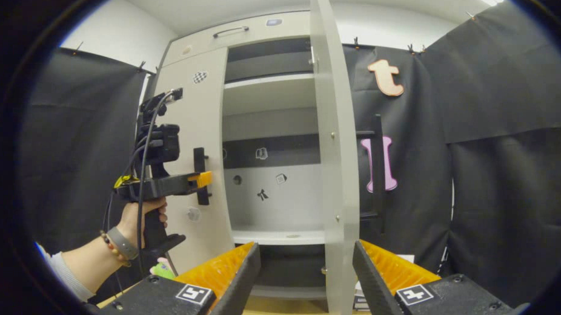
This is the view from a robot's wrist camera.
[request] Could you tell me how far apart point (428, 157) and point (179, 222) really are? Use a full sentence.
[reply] In the real scene, point (428, 157) and point (179, 222) are separated by 44.9 inches, point to point.
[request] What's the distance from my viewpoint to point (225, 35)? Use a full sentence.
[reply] Relative to the camera, point (225, 35) sits at a depth of 18.8 inches.
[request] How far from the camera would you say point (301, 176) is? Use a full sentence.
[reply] The camera is separated from point (301, 176) by 28.4 inches.
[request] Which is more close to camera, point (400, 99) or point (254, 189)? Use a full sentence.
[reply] Of point (400, 99) and point (254, 189), the lower depth value goes to point (254, 189).
